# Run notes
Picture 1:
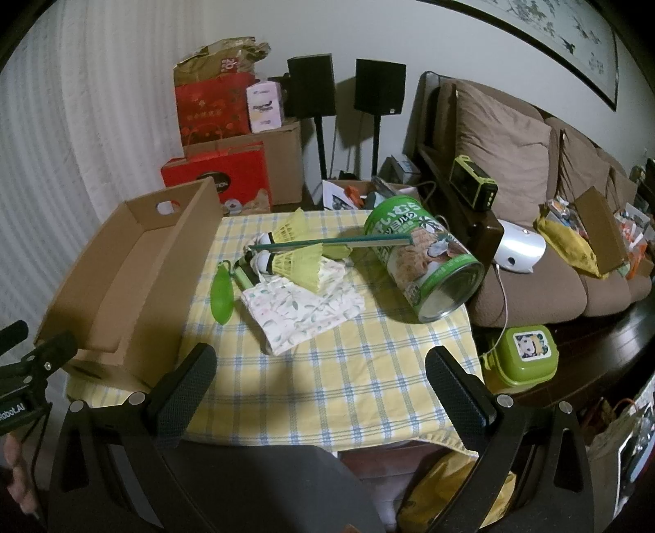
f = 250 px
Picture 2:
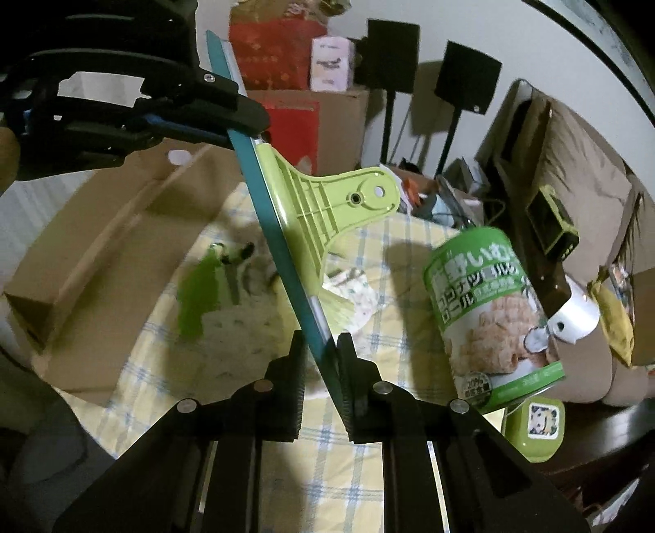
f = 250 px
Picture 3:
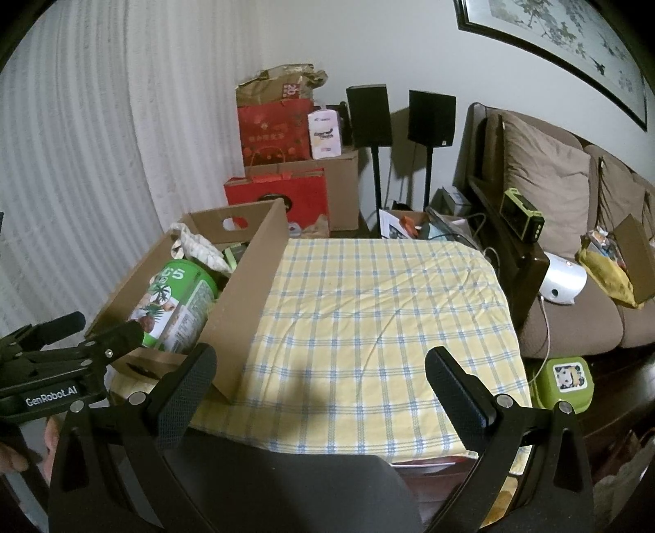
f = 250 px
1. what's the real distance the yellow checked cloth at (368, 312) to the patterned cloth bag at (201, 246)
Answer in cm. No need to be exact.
Estimated: 25 cm.
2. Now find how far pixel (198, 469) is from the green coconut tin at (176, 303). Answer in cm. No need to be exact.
About 20 cm apart.
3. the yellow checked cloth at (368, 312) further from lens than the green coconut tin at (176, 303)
Yes
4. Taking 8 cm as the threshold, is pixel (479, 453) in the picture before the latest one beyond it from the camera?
No
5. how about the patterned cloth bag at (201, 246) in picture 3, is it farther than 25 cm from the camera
Yes
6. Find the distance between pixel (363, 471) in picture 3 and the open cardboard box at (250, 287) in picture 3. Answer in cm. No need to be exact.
It's about 26 cm.
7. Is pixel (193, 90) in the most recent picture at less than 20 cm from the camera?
No
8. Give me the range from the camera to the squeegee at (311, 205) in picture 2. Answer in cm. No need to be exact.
Roughly 11 cm from the viewpoint.
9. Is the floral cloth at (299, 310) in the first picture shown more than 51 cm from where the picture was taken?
No
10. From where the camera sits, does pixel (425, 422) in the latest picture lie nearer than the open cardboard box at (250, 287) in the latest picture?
Yes
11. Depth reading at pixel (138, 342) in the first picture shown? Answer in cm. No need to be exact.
Approximately 19 cm.
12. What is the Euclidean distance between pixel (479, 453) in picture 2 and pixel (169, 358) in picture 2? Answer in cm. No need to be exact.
~24 cm
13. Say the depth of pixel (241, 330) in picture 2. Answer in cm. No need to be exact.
17 cm.
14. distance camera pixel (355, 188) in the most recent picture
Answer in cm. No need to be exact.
It's 78 cm away.
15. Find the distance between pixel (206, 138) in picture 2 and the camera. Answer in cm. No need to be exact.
The camera is 9 cm from pixel (206, 138) in picture 2.
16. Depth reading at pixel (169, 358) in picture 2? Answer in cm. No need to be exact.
Pixel (169, 358) in picture 2 sits about 19 cm away.
